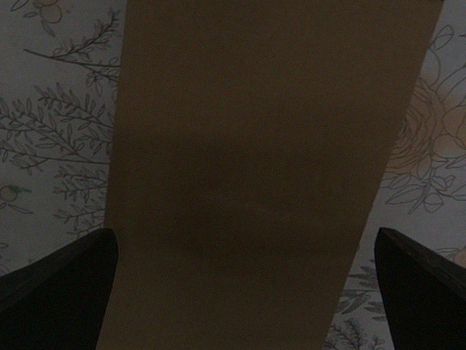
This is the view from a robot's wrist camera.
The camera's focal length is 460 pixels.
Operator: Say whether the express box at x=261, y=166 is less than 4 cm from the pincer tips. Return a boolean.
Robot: True
